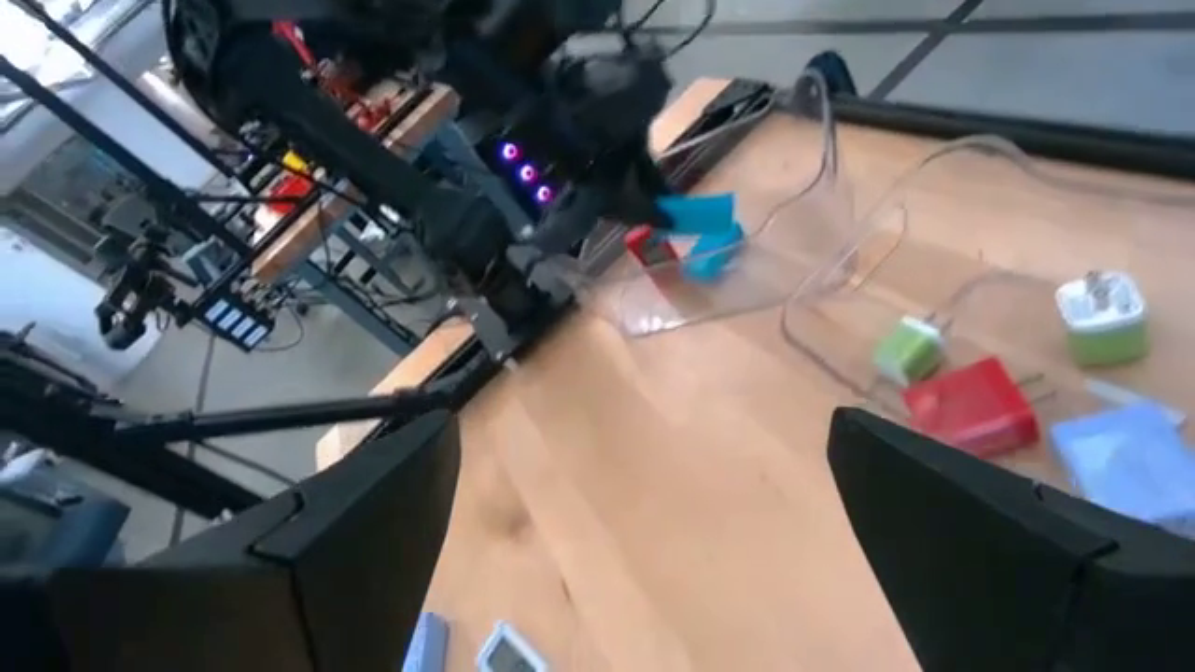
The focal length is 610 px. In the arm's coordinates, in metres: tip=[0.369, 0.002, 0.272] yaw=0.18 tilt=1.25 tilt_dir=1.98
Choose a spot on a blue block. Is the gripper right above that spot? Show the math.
Blue block: at (1126, 456)
Where the gripper would land: below the image
Gap right in the image ~ 0.111 m
Gap up in the image ~ 0.098 m
Image right, in the arm's axes = (cos(yaw), sin(yaw)) = (cos(0.18), sin(0.18)) = (0.984, 0.179)
Image up, in the arm's axes = (-sin(yaw), cos(yaw)) = (-0.179, 0.984)
Move = gap right * image right + gap up * image up = 0.111 * (0.984, 0.179) + 0.098 * (-0.179, 0.984) = (0.092, 0.116) m
New position = tip + move = (0.369, 0.002) + (0.092, 0.116) = (0.461, 0.118) m
Length of the move = sqrt(0.092**2 + 0.116**2) = 0.148 m
Lined up (within 0.02 m)? 0.148 >= 0.02, so no
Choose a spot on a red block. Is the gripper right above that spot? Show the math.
Red block: at (968, 404)
Where the gripper would land: below the image
Gap right in the image ~ 0.064 m
Gap up in the image ~ 0.153 m
Image right, in the arm's axes = (cos(yaw), sin(yaw)) = (cos(0.18), sin(0.18)) = (0.984, 0.179)
Image up, in the arm's axes = (-sin(yaw), cos(yaw)) = (-0.179, 0.984)
Move = gap right * image right + gap up * image up = 0.064 * (0.984, 0.179) + 0.153 * (-0.179, 0.984) = (0.036, 0.162) m
New position = tip + move = (0.369, 0.002) + (0.036, 0.162) = (0.405, 0.164) m
Length of the move = sqrt(0.036**2 + 0.162**2) = 0.166 m
Lined up (within 0.02 m)? 0.166 >= 0.02, so no
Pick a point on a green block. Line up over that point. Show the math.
Green block: at (906, 357)
Where the gripper would land: below the image
Gap right in the image ~ 0.047 m
Gap up in the image ~ 0.197 m
Image right, in the arm's axes = (cos(yaw), sin(yaw)) = (cos(0.18), sin(0.18)) = (0.984, 0.179)
Image up, in the arm's axes = (-sin(yaw), cos(yaw)) = (-0.179, 0.984)
Move = gap right * image right + gap up * image up = 0.047 * (0.984, 0.179) + 0.197 * (-0.179, 0.984) = (0.011, 0.202) m
New position = tip + move = (0.369, 0.002) + (0.011, 0.202) = (0.380, 0.204) m
Length of the move = sqrt(0.011**2 + 0.202**2) = 0.202 m
Lined up before moving (within 0.02 m)? 0.202 >= 0.02, so no
